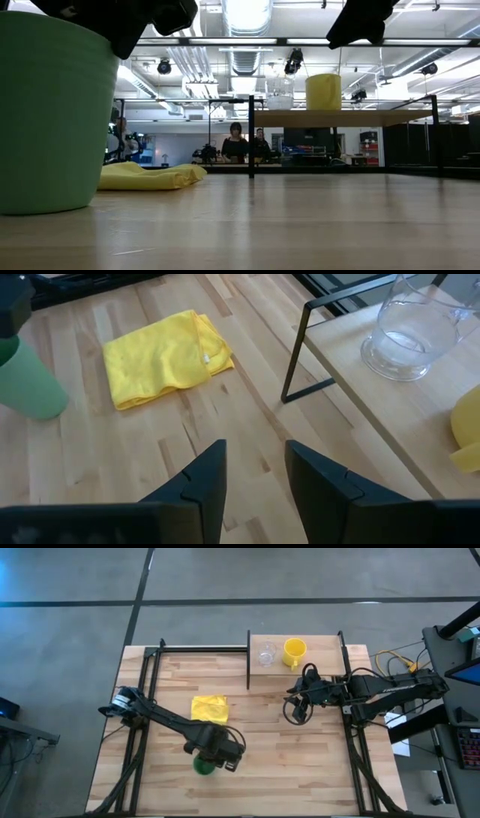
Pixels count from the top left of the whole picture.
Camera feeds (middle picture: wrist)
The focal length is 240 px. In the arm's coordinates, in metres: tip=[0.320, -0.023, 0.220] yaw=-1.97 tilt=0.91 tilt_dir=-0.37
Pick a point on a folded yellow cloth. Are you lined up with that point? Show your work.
Folded yellow cloth: pixel (166, 357)
Going straight down, the gripper lands at: (254, 519)
Gap right in the image ≈ -0.150 m
Gap up in the image ≈ 0.260 m
Image right, in the arm's axes = (cos(yaw), sin(yaw)) = (cos(-1.97), sin(-1.97)) = (-0.389, -0.921)
Image up, in the arm's axes = (-sin(yaw), cos(yaw)) = (0.921, -0.389)
Move = gap right × image right + gap up × image up = -0.150 × (-0.389, -0.921) + 0.260 × (0.921, -0.389) = (0.298, 0.037) m
Goal = tip + move = (0.320, -0.023) + (0.298, 0.037) = (0.618, 0.014) m
Length of the move = √(0.298² + 0.037²) = 0.300 m
Lined up (within 0.02 m)? 0.300 ≥ 0.02, so no
